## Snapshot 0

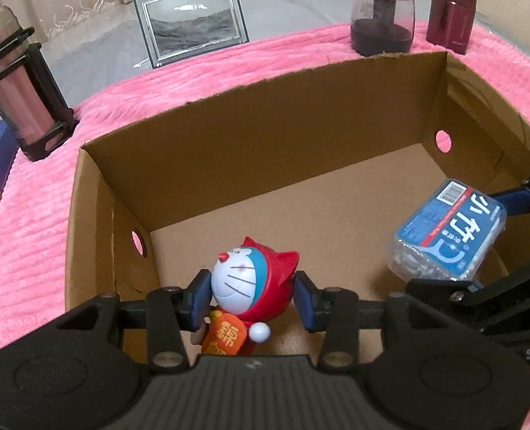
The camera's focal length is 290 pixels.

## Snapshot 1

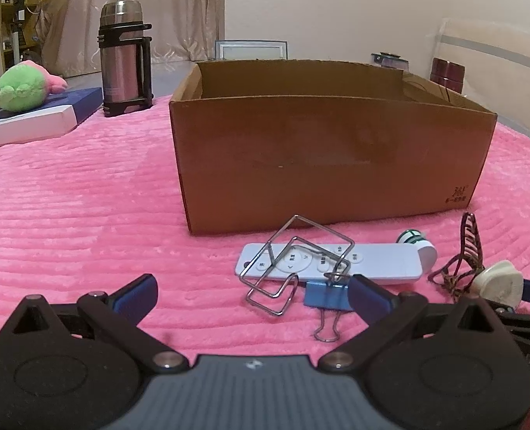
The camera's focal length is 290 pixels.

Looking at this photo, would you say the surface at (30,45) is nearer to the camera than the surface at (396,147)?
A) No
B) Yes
A) No
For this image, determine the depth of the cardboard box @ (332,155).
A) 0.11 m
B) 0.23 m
B) 0.23 m
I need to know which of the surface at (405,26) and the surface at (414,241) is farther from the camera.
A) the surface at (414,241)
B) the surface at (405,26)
B) the surface at (405,26)
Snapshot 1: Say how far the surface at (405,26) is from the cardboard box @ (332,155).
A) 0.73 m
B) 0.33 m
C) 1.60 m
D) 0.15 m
C) 1.60 m
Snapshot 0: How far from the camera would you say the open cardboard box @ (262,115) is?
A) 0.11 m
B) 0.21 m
B) 0.21 m
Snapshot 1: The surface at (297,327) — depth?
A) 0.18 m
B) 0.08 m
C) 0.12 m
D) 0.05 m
A) 0.18 m
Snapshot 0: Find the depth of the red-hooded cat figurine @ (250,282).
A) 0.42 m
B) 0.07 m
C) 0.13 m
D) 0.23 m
C) 0.13 m
